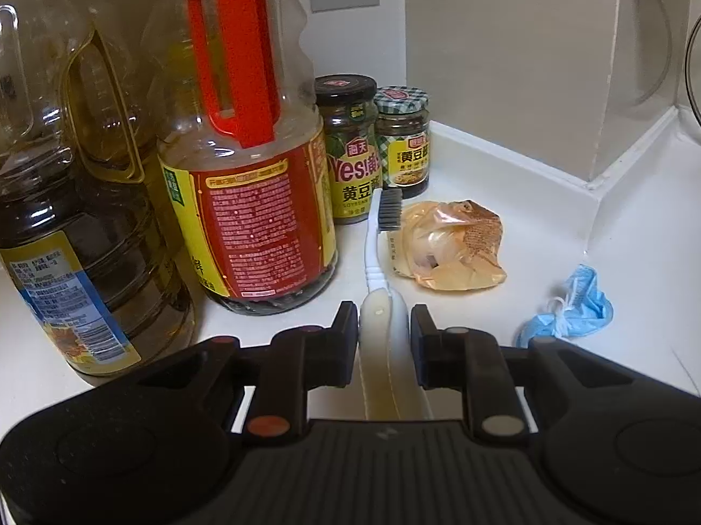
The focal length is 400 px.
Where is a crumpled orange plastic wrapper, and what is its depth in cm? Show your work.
Location: (451, 245)
Edge pixels: (392, 248), (499, 245)
Size in pixels = √((499 − 392)² + (248 − 245)²) = 107 px
True size ≈ 7.8 cm
Distance from the camera = focal length × true size / size in pixels = 400 × 7.8 / 107 = 29.2 cm
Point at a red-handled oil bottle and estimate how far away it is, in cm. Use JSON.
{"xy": [247, 133], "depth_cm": 20.3}
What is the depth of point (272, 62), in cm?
20.1
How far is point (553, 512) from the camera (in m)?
0.039
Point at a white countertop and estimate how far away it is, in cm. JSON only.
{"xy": [639, 251], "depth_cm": 32.2}
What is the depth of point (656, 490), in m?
0.037
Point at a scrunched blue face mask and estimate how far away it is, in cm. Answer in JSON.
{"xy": [569, 315], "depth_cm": 22.8}
